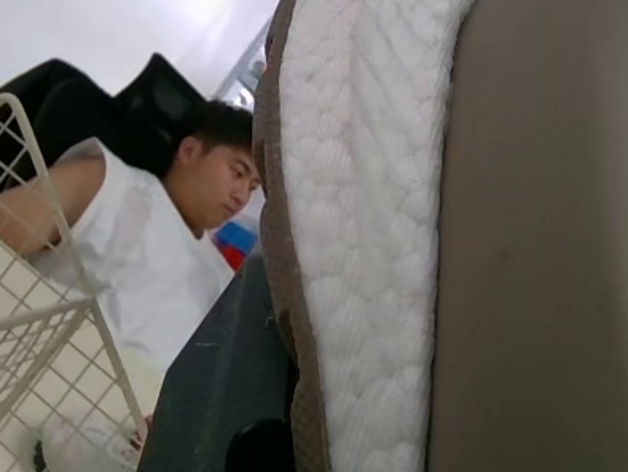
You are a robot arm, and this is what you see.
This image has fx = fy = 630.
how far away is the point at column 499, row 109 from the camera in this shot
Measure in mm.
Somewhere near 60 mm.

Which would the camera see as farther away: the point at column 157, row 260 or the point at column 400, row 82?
That's the point at column 157, row 260.

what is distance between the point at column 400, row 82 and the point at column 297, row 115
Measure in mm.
I'd say 11 mm.

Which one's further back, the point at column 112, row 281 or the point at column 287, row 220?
I think the point at column 112, row 281.

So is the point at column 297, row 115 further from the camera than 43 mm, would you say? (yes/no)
Yes.

